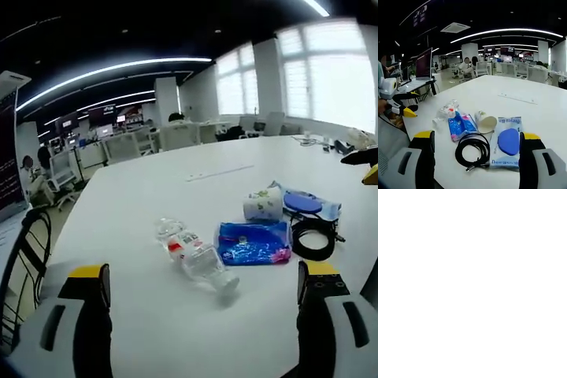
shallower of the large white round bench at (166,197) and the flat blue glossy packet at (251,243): The flat blue glossy packet
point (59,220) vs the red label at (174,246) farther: Point (59,220)
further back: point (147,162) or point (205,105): Point (205,105)
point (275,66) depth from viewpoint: 2.11 meters
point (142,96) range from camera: 5.57 meters
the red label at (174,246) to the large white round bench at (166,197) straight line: 0.27 meters
